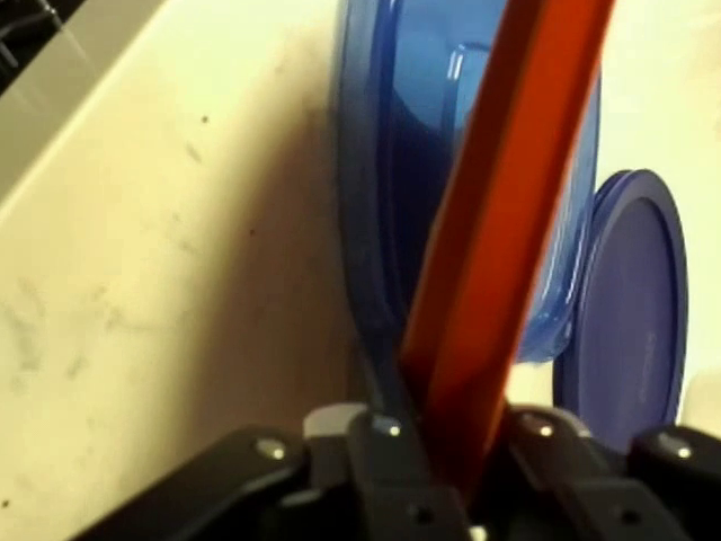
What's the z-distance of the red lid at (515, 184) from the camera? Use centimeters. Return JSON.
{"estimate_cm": 13.2}
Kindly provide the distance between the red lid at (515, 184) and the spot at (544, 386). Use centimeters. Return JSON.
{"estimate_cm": 28.7}
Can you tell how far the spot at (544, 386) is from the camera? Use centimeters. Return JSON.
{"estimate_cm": 40.4}
